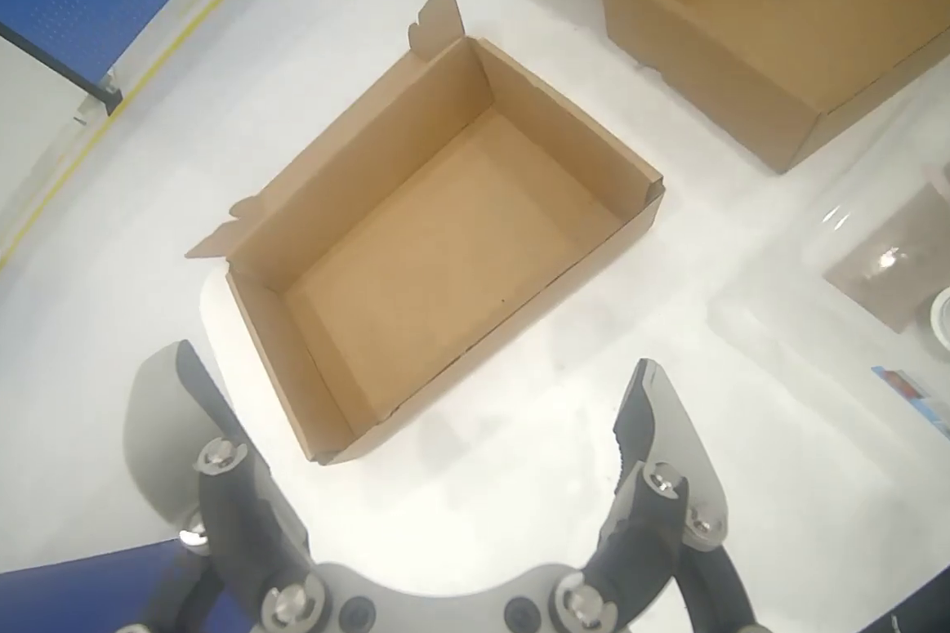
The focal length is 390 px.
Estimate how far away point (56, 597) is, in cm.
73.7
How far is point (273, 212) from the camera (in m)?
0.368
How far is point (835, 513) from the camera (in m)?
0.225
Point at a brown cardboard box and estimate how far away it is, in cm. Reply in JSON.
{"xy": [463, 193], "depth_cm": 37.3}
